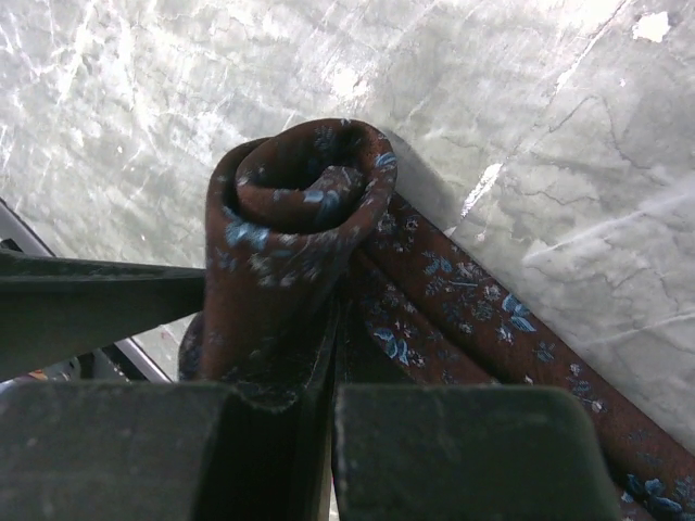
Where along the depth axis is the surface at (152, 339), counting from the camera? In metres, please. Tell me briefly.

0.250 meters from the camera.

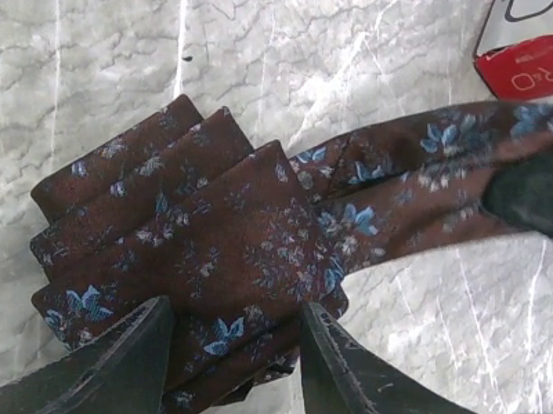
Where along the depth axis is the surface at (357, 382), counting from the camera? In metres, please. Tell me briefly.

0.088 meters from the camera.

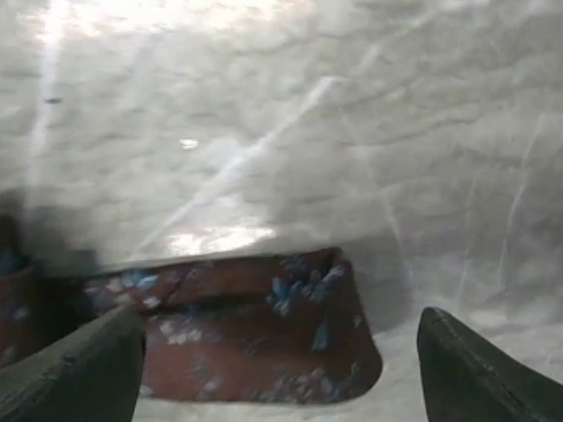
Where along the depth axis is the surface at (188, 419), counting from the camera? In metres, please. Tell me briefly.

0.218 meters from the camera.

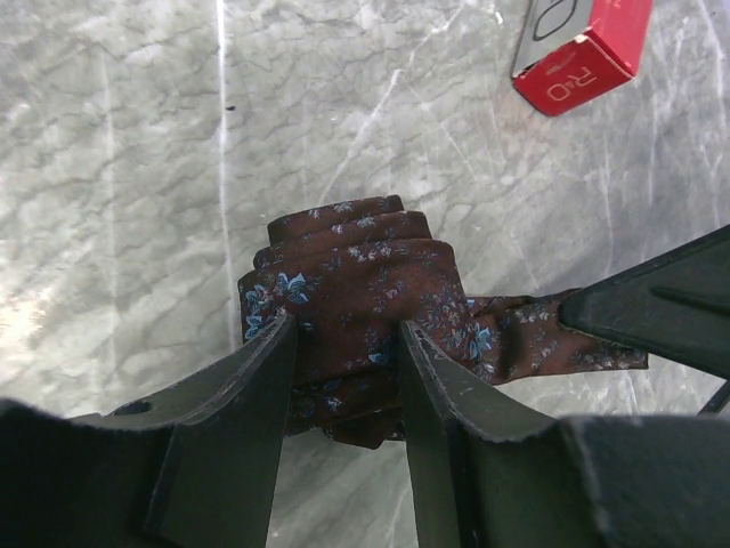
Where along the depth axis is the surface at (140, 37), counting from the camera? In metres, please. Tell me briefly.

0.169 meters from the camera.

